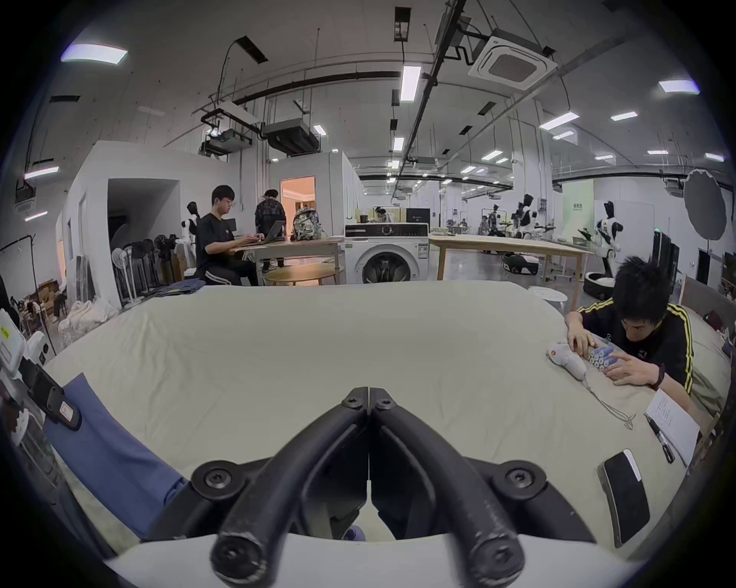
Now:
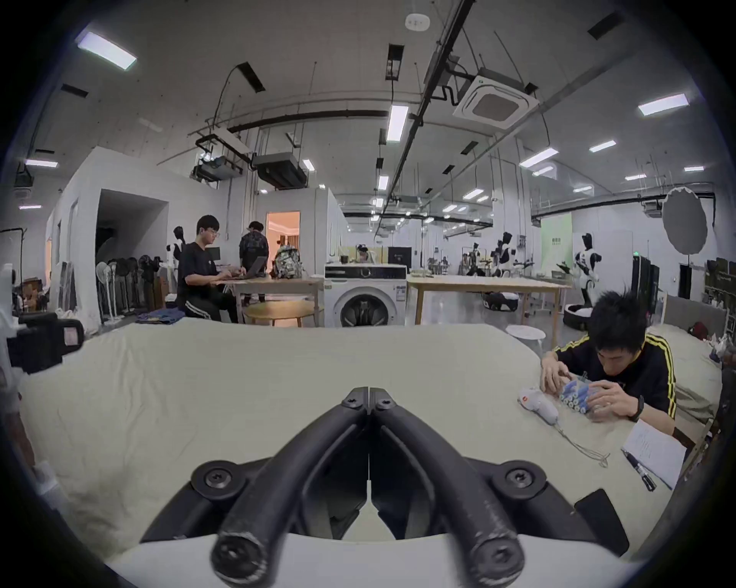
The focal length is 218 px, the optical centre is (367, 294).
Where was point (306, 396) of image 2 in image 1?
[334, 348]
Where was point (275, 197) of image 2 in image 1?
[288, 164]
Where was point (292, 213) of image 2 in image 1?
[306, 179]
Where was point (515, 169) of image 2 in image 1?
[535, 132]
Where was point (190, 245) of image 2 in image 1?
[206, 217]
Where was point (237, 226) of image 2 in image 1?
[251, 195]
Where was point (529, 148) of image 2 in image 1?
[548, 111]
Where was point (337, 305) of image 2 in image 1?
[359, 263]
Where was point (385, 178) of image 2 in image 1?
[401, 139]
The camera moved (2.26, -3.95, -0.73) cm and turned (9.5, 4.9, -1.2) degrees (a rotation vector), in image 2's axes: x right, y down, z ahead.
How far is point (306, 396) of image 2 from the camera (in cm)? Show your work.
In image 1: (334, 348)
Lens distortion: too large to triangulate
Estimated depth ≈ 48.3 cm
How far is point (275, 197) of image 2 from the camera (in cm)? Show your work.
In image 1: (288, 164)
Lens distortion: too large to triangulate
Estimated depth ≈ 601.2 cm
